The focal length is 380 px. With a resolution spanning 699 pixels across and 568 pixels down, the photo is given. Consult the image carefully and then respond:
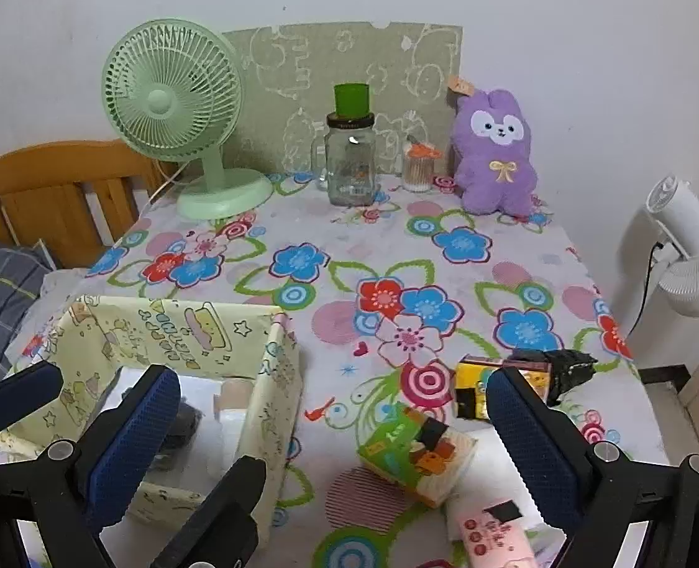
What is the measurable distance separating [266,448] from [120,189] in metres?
0.762

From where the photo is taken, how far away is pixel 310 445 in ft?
0.943

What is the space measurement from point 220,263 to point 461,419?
0.353 m

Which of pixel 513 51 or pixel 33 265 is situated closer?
pixel 513 51

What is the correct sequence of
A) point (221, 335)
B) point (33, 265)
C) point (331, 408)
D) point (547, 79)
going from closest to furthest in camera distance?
point (221, 335), point (331, 408), point (547, 79), point (33, 265)

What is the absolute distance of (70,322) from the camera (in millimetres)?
263

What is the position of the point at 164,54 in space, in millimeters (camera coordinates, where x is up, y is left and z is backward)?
(290, 233, -380)

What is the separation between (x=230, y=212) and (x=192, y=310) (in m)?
0.346

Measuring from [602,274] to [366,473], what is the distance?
2.671 feet

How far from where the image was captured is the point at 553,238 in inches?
20.21

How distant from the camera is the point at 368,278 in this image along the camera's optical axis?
454 millimetres

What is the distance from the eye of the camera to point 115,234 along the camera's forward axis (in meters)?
0.811

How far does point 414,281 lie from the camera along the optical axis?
0.445 meters

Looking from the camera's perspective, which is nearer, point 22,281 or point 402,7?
point 402,7

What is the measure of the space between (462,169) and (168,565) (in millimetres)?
602

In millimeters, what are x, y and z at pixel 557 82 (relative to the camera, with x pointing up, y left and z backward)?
(356, -383, -547)

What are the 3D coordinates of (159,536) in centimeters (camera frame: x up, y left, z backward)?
(-19.1, 13.7, -21.3)

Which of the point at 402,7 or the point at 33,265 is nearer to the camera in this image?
the point at 402,7

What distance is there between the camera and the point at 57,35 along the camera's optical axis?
0.517 meters

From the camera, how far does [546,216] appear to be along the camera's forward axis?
0.564 metres

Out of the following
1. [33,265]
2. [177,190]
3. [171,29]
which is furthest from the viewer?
[33,265]

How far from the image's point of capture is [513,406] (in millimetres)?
97
